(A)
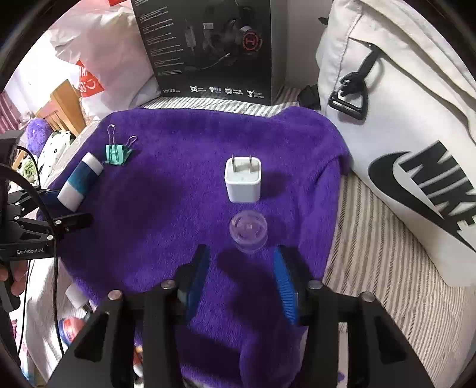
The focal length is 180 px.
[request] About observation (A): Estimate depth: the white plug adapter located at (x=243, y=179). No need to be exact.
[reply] Around 13 centimetres.
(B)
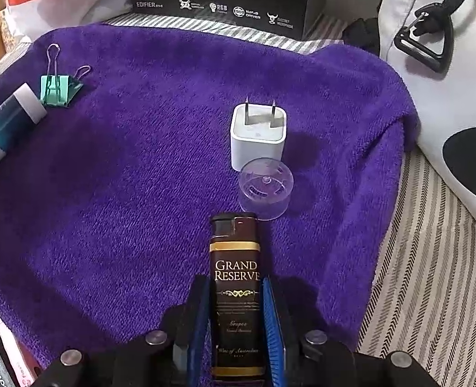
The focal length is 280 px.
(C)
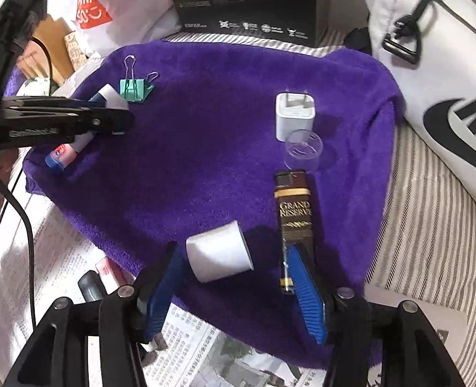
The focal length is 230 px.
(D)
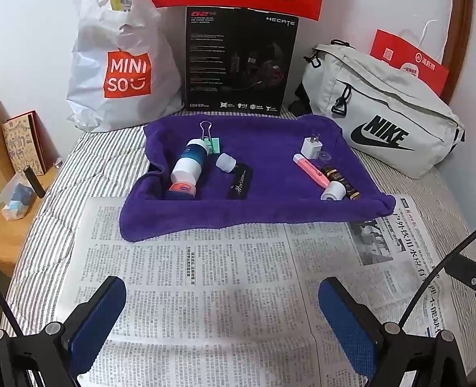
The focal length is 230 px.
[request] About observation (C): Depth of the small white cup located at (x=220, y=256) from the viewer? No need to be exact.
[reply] 12 centimetres, roughly.
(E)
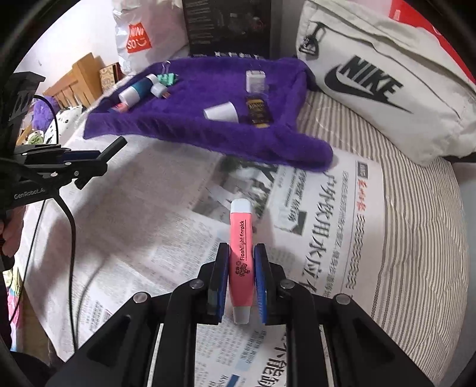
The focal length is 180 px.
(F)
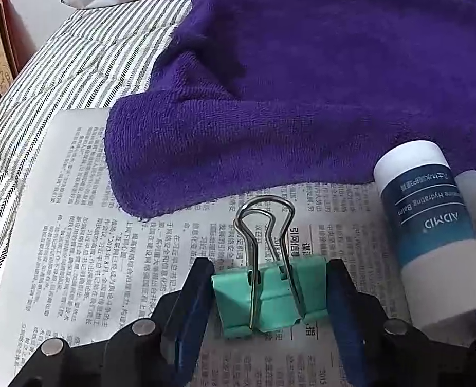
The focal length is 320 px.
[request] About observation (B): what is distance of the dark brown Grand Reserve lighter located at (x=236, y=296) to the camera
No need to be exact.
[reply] About 11 centimetres from the camera.
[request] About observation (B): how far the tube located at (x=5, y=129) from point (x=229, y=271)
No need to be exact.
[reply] Around 20 centimetres.
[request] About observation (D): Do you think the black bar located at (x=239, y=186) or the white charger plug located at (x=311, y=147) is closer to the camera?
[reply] That's the black bar.
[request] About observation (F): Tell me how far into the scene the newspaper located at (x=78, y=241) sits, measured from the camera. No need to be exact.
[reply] Somewhere near 14 centimetres.
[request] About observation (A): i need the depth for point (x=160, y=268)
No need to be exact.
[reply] It's about 13 centimetres away.
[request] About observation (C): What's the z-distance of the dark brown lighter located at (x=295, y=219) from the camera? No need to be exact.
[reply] I'd say 14 centimetres.
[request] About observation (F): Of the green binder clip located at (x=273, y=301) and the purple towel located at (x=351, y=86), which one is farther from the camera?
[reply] I think the purple towel.
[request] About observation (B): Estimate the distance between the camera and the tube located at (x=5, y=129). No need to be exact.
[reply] The camera is 16 centimetres from the tube located at (x=5, y=129).
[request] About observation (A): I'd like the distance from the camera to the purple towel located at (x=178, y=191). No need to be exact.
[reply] Close to 17 centimetres.
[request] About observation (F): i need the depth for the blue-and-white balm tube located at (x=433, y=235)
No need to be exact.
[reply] Roughly 10 centimetres from the viewpoint.
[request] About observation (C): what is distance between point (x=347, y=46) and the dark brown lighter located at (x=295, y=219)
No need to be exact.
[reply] 25 centimetres
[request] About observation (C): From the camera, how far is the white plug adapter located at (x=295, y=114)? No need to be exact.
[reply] About 15 centimetres from the camera.
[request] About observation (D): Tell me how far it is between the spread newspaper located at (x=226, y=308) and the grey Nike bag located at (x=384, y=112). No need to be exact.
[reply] About 44 centimetres apart.
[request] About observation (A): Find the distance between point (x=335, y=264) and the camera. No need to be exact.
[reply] 13 centimetres from the camera.
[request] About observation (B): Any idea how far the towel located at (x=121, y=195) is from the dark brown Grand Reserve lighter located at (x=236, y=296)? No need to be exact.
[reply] My estimate is 9 centimetres.
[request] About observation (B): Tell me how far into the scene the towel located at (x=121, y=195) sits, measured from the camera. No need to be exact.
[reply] The towel located at (x=121, y=195) sits about 15 centimetres away.
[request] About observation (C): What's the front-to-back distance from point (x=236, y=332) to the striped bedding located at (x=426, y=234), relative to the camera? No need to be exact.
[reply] Roughly 3 centimetres farther from the camera.
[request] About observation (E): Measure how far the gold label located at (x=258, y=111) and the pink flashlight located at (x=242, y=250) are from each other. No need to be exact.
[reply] Around 17 centimetres, point to point.
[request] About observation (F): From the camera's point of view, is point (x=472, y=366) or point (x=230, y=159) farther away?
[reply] Point (x=230, y=159) is further away.
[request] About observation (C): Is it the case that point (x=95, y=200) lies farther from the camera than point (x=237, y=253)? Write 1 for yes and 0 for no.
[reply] 1
